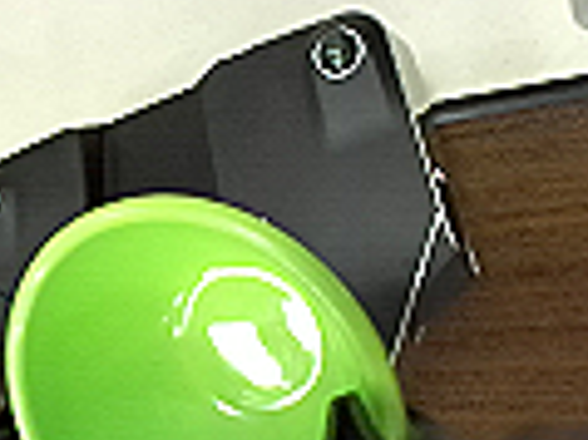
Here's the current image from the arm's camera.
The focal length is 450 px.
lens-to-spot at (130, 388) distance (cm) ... 16.1
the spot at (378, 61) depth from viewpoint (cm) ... 45.9
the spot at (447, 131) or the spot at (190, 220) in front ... spot at (190, 220)
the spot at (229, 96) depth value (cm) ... 51.8
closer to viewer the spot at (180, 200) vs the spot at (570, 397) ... spot at (180, 200)
